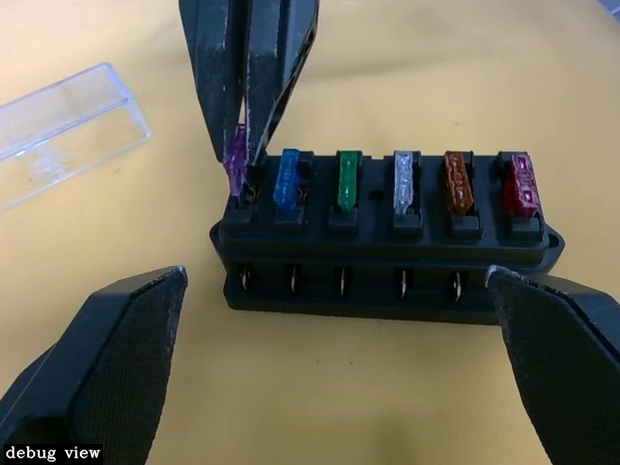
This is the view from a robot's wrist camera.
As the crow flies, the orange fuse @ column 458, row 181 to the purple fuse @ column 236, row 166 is 6.3cm.
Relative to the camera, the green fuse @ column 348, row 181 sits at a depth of 13.0cm.
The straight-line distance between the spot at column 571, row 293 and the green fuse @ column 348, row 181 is 6.8cm.
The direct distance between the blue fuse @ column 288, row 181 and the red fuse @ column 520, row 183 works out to 6.5cm.
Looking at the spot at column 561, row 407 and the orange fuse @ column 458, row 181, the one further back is the orange fuse @ column 458, row 181.
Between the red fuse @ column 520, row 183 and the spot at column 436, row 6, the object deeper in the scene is the spot at column 436, row 6.
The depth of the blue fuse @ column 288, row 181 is 13.0cm.
